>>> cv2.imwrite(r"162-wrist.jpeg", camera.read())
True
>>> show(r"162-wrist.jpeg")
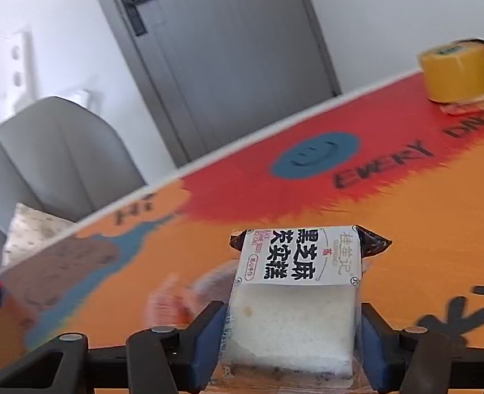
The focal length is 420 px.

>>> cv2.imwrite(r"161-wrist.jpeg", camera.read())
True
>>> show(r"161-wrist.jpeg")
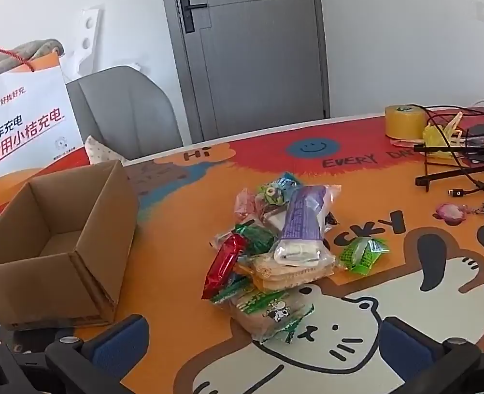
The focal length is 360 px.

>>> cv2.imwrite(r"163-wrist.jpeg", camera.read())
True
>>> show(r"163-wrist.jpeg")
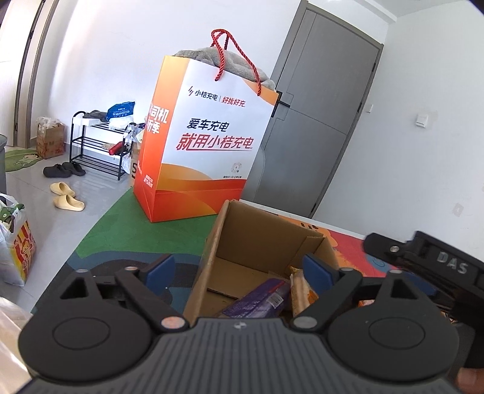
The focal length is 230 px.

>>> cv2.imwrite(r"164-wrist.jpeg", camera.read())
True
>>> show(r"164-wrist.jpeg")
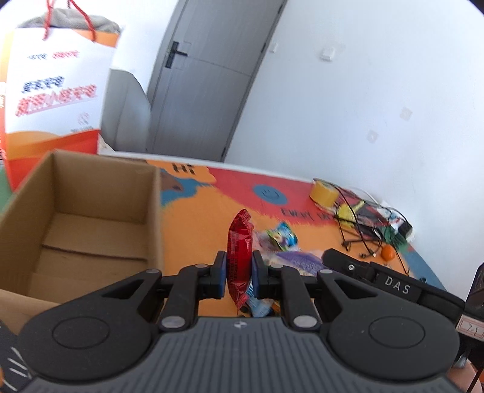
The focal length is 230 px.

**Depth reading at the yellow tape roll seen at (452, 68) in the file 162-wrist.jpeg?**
38.2 cm

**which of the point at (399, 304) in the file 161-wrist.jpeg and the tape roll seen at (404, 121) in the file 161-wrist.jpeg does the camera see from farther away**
The tape roll seen at (404, 121) in the file 161-wrist.jpeg

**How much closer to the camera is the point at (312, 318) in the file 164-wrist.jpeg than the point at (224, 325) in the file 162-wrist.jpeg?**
6.2 cm

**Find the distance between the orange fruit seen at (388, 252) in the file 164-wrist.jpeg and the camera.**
47.1 cm

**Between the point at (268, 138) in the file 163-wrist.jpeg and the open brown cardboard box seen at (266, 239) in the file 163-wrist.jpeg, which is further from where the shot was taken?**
The point at (268, 138) in the file 163-wrist.jpeg

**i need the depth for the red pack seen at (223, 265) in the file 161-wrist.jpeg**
33.2 cm

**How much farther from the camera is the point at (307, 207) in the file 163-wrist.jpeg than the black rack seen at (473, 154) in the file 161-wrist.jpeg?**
161.1 cm

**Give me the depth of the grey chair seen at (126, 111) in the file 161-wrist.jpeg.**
108.7 cm

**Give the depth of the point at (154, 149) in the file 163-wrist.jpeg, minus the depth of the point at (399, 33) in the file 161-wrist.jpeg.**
-84.6 cm

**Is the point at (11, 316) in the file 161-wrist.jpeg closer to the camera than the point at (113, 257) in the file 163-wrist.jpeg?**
No

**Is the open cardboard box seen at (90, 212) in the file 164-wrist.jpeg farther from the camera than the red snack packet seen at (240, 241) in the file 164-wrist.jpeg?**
Yes

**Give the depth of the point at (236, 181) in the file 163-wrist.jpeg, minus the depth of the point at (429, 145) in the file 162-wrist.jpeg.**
9.4 cm

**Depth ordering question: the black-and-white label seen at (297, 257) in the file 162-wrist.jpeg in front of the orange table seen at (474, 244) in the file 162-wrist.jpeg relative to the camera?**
Yes

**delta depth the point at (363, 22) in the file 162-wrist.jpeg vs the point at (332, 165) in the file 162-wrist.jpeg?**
100.5 cm

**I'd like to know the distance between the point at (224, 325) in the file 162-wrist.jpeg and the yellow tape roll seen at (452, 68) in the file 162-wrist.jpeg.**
38.1 cm

